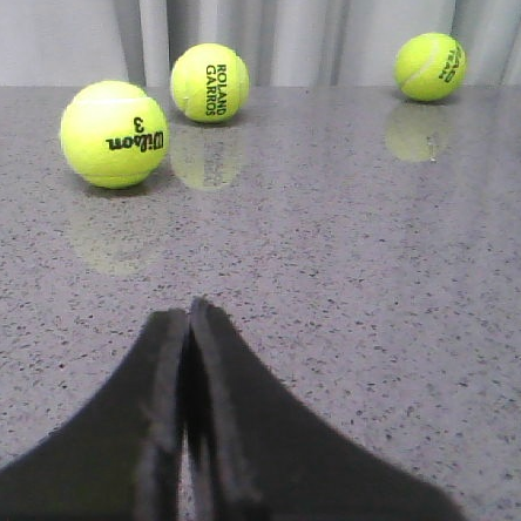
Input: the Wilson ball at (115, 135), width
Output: 6.7 cm
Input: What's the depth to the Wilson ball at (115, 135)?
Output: 34.2 cm
